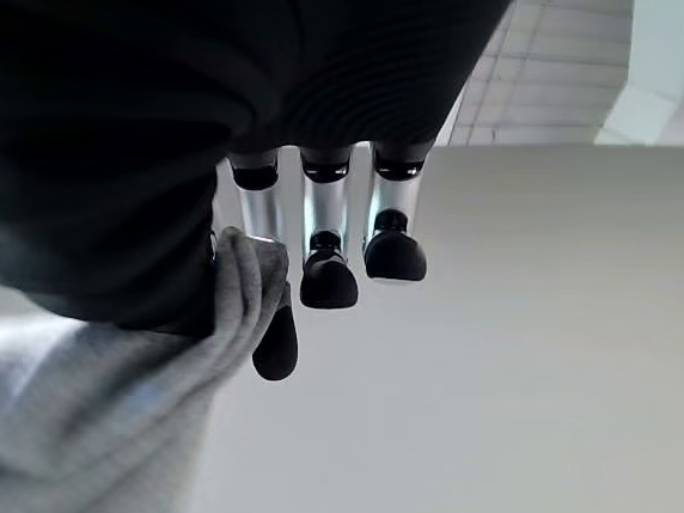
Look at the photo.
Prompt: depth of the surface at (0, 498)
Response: Somewhere near 7.8 cm.

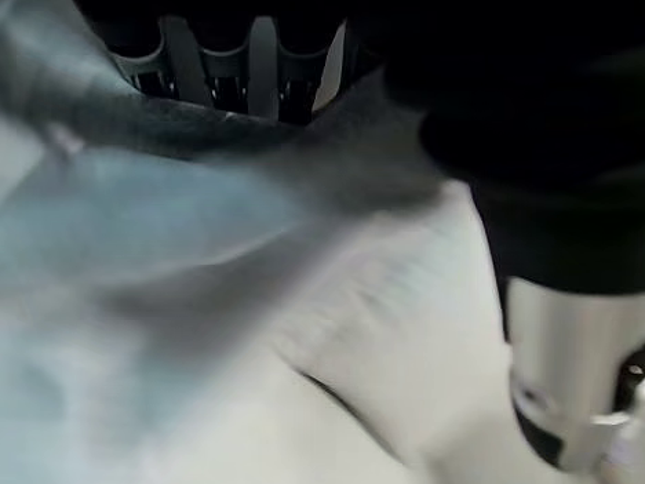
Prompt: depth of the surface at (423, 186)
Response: Somewhere near 11.8 cm.

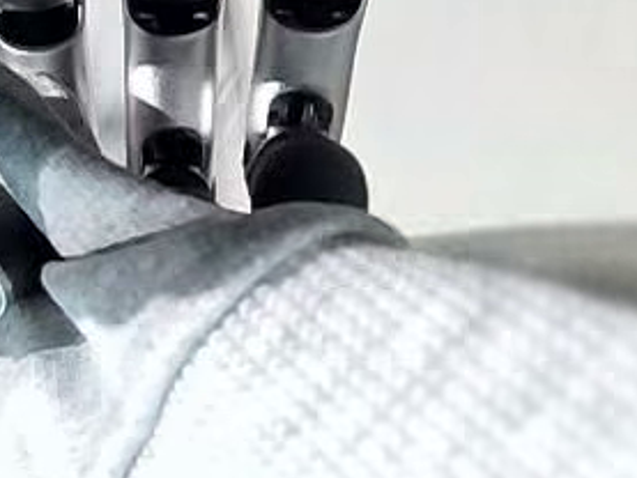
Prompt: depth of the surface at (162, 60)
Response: Somewhere near 14.0 cm.

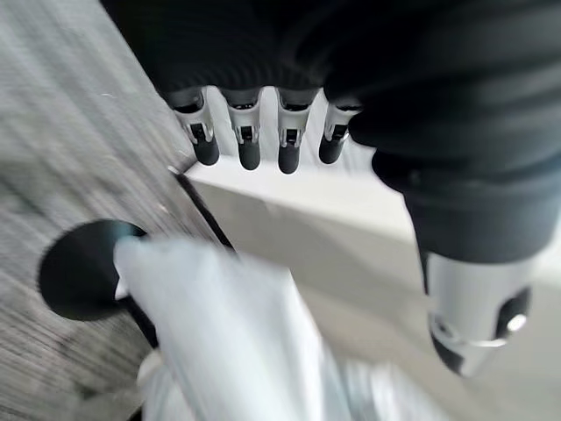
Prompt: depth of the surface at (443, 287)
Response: Somewhere near 10.7 cm.

